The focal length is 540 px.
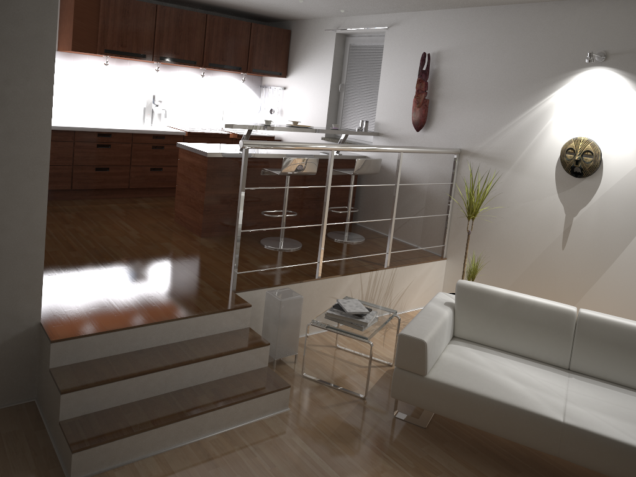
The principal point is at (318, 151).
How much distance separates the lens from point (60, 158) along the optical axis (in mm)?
5726

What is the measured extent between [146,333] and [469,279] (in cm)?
253

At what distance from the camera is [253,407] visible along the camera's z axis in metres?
3.05

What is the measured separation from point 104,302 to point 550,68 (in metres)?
3.72

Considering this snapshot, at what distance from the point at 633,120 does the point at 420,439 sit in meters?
2.62

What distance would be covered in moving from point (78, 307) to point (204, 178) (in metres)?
1.88

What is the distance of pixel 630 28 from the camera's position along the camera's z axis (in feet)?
12.8

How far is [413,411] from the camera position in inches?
131

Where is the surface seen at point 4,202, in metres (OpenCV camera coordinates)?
(-1.62, 0.26, 2.81)

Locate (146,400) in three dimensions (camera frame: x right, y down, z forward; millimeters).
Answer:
(-912, 1324, 2888)

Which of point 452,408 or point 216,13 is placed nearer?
point 452,408

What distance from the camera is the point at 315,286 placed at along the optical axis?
13.8ft

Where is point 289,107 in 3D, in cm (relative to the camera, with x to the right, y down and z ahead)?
(-38, -58, 726)

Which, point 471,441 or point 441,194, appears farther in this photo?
point 441,194

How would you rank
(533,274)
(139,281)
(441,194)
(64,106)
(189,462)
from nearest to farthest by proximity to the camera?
1. (189,462)
2. (139,281)
3. (533,274)
4. (441,194)
5. (64,106)

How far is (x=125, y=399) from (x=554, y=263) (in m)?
3.27

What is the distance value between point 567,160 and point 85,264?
372 centimetres

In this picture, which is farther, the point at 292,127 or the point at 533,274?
the point at 292,127

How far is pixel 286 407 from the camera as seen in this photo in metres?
3.19

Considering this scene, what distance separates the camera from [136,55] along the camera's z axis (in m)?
6.07

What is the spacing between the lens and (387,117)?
229 inches

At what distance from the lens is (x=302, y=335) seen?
419 cm

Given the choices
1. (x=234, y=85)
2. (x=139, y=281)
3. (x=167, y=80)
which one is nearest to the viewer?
(x=139, y=281)
